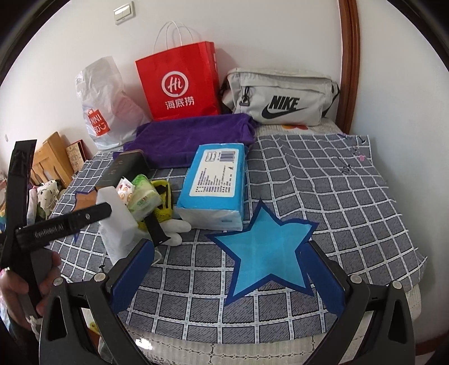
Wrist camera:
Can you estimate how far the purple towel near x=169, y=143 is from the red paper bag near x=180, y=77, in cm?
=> ~20.6 centimeters
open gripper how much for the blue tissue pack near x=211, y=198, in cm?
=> ~9.1 centimeters
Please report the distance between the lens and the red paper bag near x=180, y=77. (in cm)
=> ~41.7 centimeters
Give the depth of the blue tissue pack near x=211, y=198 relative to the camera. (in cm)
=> ~23.6 centimeters
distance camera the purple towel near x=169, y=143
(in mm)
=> ~465 millimeters
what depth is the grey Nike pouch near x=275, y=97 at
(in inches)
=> ~17.1 inches
